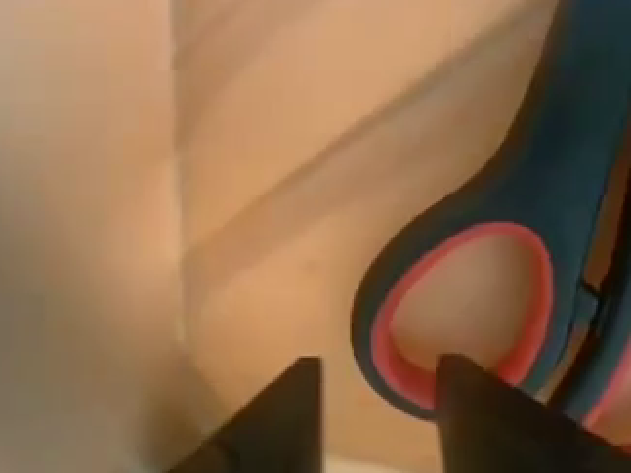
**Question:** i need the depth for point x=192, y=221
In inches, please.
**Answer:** The range from the camera to point x=192, y=221 is 5.4 inches.

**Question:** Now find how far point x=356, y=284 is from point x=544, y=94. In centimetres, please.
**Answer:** Straight-line distance, point x=544, y=94 to point x=356, y=284: 5.3 centimetres.

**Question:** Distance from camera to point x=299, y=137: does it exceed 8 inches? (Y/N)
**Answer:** N.

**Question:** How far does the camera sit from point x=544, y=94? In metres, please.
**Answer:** Point x=544, y=94 lies at roughly 0.104 metres from the camera.

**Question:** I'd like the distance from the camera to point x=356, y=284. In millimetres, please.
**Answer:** Looking through the camera, point x=356, y=284 is about 134 millimetres away.

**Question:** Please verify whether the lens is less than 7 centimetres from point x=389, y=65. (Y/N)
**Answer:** N.

